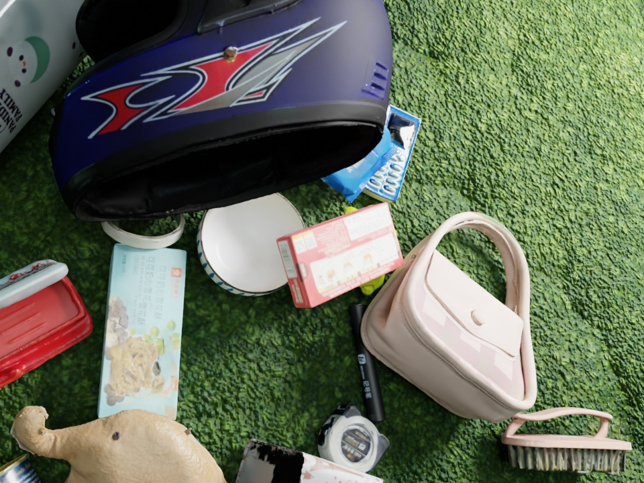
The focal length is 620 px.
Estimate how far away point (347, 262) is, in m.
0.64
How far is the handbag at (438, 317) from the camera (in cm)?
71.2
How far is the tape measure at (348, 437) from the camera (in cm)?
66.1
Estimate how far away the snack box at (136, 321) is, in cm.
61.9
